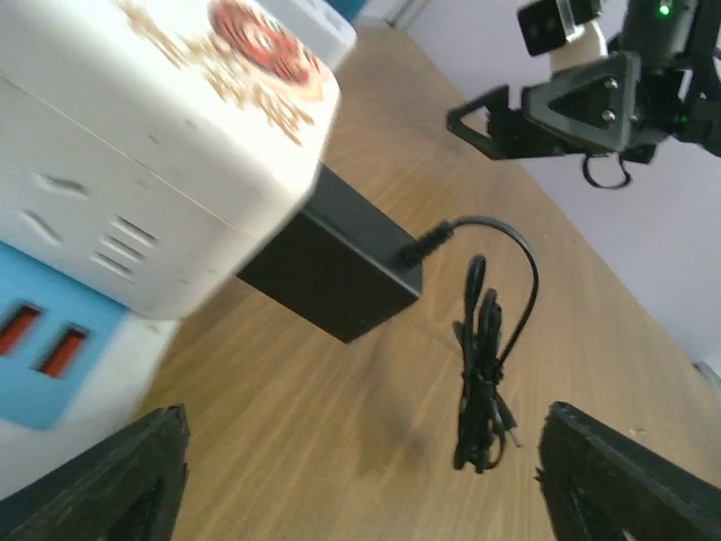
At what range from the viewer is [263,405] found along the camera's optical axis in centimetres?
15.1

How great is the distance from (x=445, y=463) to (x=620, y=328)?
402 millimetres

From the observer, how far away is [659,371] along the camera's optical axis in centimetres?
51.4

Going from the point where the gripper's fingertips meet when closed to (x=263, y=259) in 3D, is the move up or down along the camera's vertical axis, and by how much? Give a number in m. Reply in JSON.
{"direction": "up", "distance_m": 0.038}

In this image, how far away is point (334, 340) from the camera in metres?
0.190

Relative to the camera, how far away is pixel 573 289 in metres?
0.465

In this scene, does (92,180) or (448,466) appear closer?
(92,180)

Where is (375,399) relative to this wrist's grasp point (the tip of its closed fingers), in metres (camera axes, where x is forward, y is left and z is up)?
(0.092, -0.006, -0.018)

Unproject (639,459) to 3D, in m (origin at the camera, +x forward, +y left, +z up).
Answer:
(0.069, -0.044, -0.029)

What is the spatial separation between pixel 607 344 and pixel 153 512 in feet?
1.506

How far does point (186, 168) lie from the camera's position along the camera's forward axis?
75mm

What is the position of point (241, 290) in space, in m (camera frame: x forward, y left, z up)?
(0.172, 0.046, -0.006)

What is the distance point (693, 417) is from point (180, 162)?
62.0cm

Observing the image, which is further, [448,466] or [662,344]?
[662,344]

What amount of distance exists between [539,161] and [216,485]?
0.654 m

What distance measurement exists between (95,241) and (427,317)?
187 millimetres

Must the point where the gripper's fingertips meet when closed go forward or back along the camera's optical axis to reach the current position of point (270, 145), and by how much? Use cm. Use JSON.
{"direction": "back", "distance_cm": 1.8}

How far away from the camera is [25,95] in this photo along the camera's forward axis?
68mm

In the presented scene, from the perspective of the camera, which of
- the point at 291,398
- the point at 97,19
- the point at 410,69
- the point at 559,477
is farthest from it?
the point at 410,69

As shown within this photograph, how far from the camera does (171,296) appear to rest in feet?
0.327

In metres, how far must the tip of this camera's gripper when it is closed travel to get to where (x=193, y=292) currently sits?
0.049

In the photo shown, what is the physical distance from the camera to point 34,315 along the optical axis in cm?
9.1

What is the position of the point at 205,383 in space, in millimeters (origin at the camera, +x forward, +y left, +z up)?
(142, 49, -35)

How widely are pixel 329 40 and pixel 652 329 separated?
25.11 inches

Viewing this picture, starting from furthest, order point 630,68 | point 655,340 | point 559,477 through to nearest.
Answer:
point 655,340 > point 630,68 > point 559,477

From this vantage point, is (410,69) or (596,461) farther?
(410,69)

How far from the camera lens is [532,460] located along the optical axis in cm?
24.1
